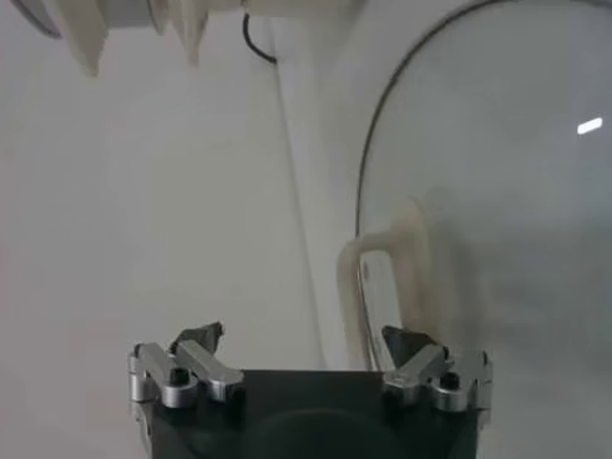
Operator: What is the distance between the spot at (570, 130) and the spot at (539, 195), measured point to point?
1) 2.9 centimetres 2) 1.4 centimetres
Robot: 1
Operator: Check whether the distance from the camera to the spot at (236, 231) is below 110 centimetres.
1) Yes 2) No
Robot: 1
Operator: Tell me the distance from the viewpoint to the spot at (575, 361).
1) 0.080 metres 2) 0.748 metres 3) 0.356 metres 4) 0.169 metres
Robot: 4
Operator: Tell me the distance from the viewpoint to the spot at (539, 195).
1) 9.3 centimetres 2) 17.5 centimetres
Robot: 2
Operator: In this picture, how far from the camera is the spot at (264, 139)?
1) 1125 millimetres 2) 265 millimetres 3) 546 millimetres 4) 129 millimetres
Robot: 3
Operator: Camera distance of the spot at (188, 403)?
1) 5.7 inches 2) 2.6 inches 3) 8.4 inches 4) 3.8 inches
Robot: 1
